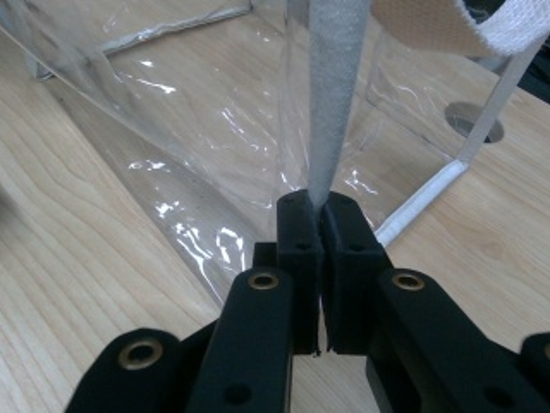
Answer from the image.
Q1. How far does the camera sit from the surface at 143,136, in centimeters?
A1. Around 23.5 centimeters

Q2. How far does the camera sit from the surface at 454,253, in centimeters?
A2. Around 22.2 centimeters

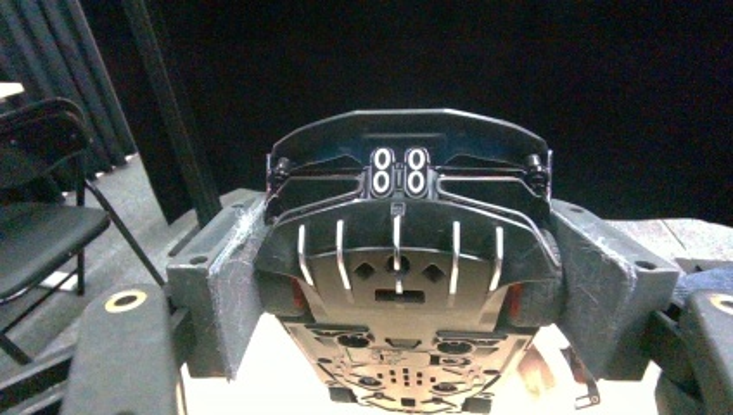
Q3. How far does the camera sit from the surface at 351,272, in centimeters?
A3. Around 8.0 centimeters

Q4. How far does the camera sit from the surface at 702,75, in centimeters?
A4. Around 103.0 centimeters

